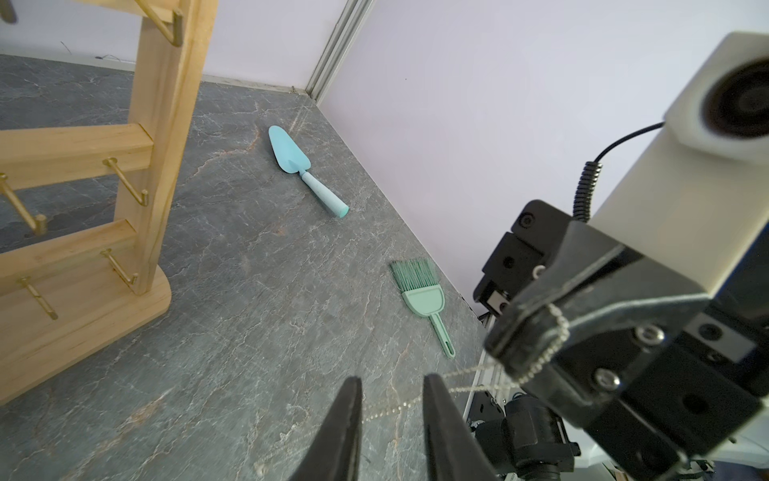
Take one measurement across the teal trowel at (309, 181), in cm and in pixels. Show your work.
Physical size ≈ 19.2 cm
Edges: (268, 132), (340, 217)
Apparent size = √((340 − 268)² + (217 − 132)²) = 111 px
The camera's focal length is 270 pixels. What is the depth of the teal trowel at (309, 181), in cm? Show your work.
Distance from the camera = focal length × physical size / apparent size = 270 × 19.2 / 111 = 46.7 cm
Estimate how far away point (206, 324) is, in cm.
28.9
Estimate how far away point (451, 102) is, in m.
0.597
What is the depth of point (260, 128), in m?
0.508
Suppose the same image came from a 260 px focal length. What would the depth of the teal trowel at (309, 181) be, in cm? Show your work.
Distance from the camera = focal length × physical size / apparent size = 260 × 19.2 / 111 = 45.0 cm
